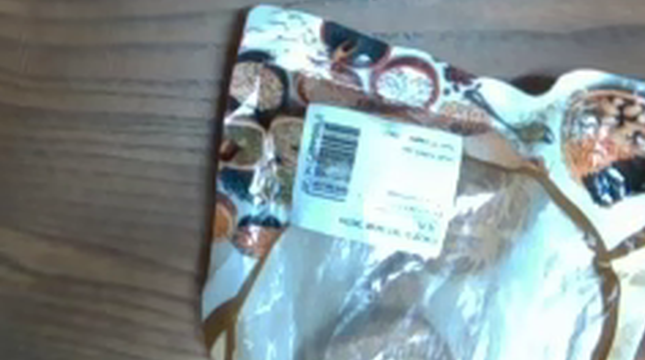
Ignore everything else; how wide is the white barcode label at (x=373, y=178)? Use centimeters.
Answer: Around 4.9 cm
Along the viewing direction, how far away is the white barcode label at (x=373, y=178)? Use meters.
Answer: Around 0.274 m
